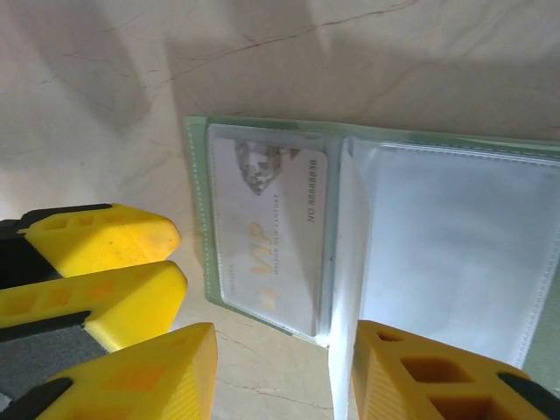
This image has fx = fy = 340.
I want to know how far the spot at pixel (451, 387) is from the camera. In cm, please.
5.9 centimeters
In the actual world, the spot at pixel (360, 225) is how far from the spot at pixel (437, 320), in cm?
4.3 centimeters
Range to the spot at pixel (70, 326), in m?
0.103 meters
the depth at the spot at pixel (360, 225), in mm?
122 millimeters
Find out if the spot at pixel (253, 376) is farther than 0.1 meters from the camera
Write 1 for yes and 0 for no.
1
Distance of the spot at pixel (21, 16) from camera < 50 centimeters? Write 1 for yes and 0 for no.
1
